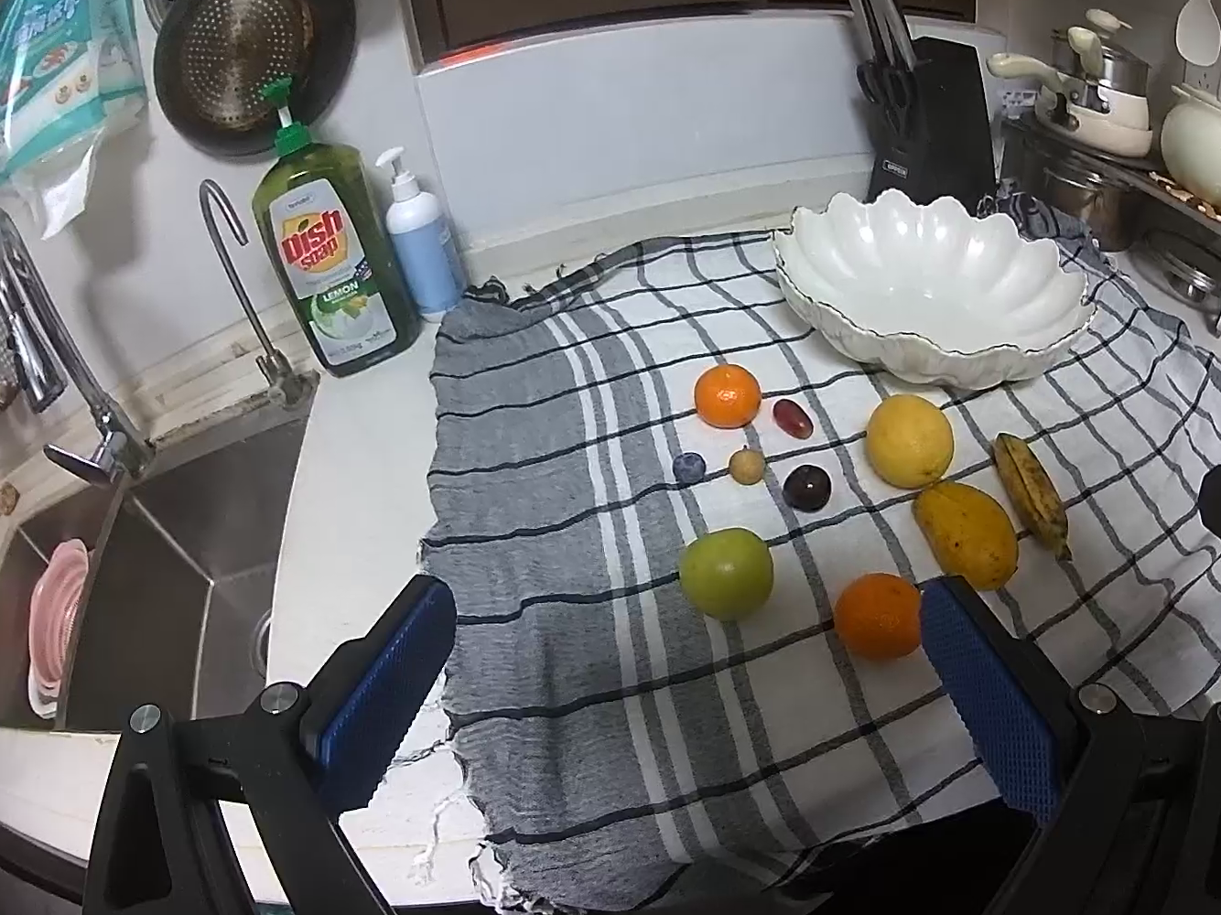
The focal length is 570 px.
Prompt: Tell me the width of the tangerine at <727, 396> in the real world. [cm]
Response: 4.6 cm

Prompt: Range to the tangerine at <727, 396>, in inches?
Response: 14.9 in

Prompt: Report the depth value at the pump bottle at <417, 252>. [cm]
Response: 48.6 cm

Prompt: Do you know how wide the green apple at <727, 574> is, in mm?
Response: 48 mm

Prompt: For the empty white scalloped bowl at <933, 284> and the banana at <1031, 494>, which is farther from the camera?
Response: the empty white scalloped bowl

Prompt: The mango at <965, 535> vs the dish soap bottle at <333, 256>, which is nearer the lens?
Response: the mango

